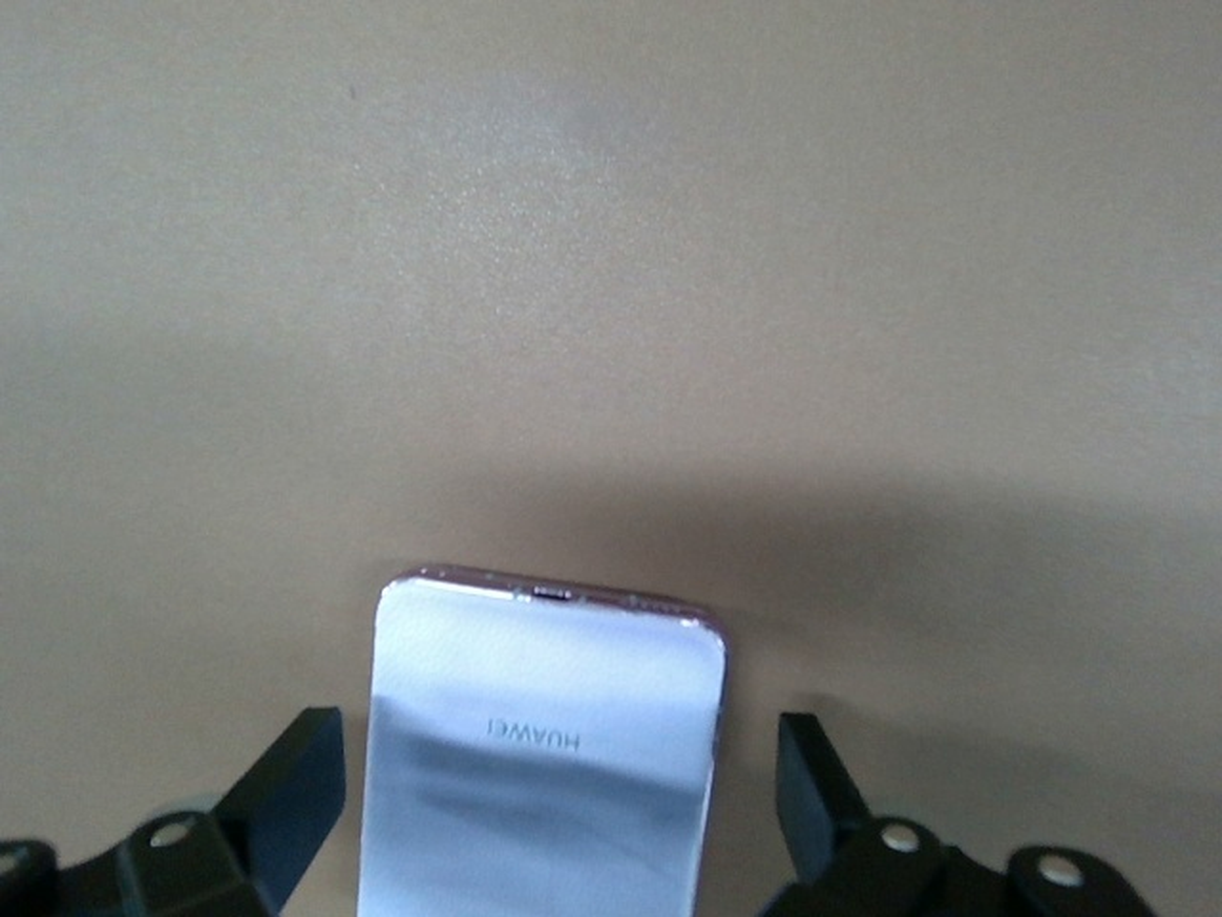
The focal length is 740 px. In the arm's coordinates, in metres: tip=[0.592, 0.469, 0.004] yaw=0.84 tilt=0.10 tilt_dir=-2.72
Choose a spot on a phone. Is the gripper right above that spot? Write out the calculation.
Phone: at (545, 755)
Spot straight below the gripper: (567, 730)
Error right in the picture ≈ -0.003 m
Error up in the picture ≈ -0.001 m
Picture right, in the arm's axes = (cos(yaw), sin(yaw)) = (cos(0.84), sin(0.84)) = (0.667, 0.745)
Picture up, in the arm's axes = (-sin(yaw), cos(yaw)) = (-0.745, 0.667)
Move = error right × picture right + error up × picture up = -0.003 × (0.667, 0.745) + (-0.001) × (-0.745, 0.667) = (-0.001, -0.003) m
Target = tip + move = (0.592, 0.469) + (-0.001, -0.003) = (0.591, 0.466) m
Length of the move = √((-0.001)² + (-0.003)²) = 0.003 m
Lined up (within 0.02 m)? 0.003 < 0.02, so yes
